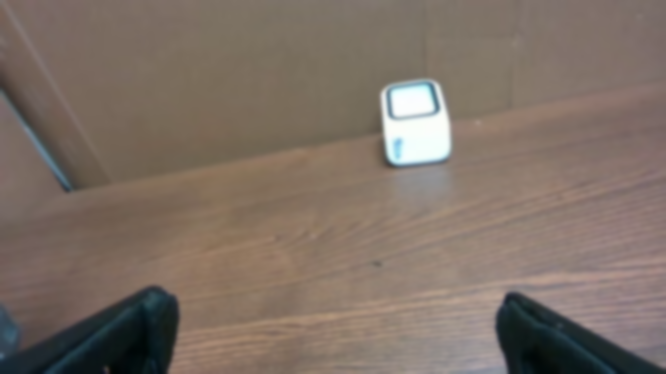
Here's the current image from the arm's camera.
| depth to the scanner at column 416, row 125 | 0.47 meters |
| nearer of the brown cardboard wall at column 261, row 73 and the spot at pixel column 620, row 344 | The spot at pixel column 620, row 344 |
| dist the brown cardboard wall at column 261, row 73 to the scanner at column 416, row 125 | 0.29 meters |
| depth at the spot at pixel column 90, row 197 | 0.63 meters |
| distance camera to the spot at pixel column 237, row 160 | 0.64 meters |
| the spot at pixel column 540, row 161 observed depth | 0.44 meters |
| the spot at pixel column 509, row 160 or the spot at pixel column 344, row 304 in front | The spot at pixel column 344, row 304 |
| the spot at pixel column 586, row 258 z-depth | 0.30 meters |
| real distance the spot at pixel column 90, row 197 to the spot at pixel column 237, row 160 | 0.28 meters |
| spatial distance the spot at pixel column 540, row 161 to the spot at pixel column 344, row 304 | 0.33 meters |
